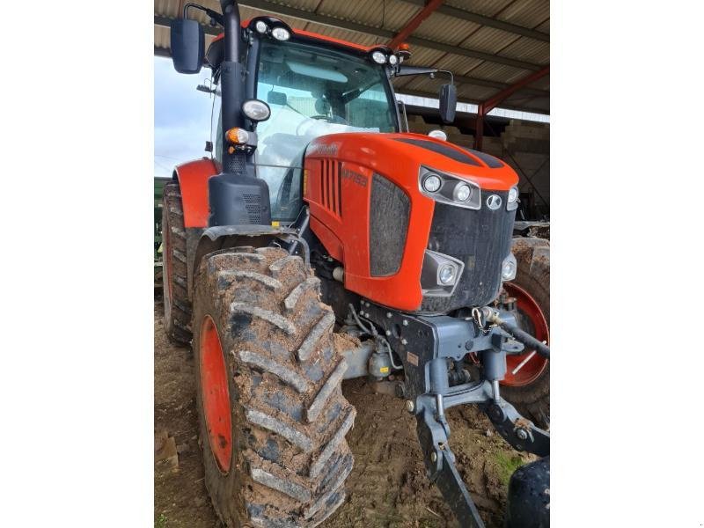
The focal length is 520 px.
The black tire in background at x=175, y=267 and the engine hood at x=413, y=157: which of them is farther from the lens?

The black tire in background

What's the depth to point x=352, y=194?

~333.7cm

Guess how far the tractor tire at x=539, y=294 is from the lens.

~398.5cm

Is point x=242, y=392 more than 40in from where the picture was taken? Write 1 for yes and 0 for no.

1

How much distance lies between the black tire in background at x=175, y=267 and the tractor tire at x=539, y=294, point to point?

~313.6cm

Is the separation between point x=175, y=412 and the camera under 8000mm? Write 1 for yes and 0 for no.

1

